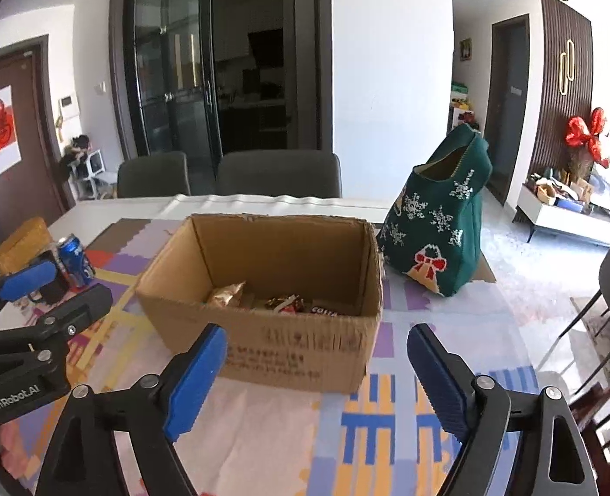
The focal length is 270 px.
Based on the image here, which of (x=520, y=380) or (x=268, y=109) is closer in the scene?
(x=520, y=380)

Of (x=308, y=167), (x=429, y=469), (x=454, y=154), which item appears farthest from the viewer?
(x=308, y=167)

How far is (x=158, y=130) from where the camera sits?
1.60m

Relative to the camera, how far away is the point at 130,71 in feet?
4.27

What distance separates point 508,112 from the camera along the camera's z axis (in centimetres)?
221.7

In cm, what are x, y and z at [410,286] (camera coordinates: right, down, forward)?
(17.3, 6.4, 41.6)

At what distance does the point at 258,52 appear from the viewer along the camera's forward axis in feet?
9.21

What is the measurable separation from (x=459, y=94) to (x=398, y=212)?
3.86 meters

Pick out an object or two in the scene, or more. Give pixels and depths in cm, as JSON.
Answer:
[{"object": "worktop", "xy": [270, 444], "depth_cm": 23.1}]

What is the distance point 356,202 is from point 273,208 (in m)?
0.21

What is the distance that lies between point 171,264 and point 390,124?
4.150ft

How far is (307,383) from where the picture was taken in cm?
26.5

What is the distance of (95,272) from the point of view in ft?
1.56

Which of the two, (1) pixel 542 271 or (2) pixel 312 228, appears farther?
(1) pixel 542 271

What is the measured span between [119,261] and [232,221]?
1.279 feet

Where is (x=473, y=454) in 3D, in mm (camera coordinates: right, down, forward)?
(41, 51, 41)

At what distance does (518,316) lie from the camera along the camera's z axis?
3.782 ft

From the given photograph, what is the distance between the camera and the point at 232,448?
22.6 centimetres
